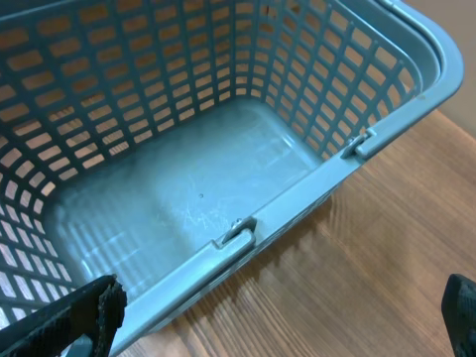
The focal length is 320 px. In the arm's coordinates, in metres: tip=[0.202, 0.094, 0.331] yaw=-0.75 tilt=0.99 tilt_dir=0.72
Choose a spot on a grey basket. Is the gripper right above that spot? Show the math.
Grey basket: pixel (176, 119)
Where the gripper would land: (239, 348)
Gap right in the image ~ -0.118 m
Gap up in the image ~ 0.301 m
Image right, in the arm's axes = (cos(yaw), sin(yaw)) = (cos(-0.75), sin(-0.75)) = (0.732, -0.682)
Image up, in the arm's axes = (-sin(yaw), cos(yaw)) = (0.682, 0.732)
Move = gap right * image right + gap up * image up = -0.118 * (0.732, -0.682) + 0.301 * (0.682, 0.732) = (0.119, 0.301) m
New position = tip + move = (0.202, 0.094) + (0.119, 0.301) = (0.321, 0.395) m
Distance to move = sqrt(0.119**2 + 0.301**2) = 0.324 m
Lined up (within 0.02 m)? 0.324 >= 0.02, so no
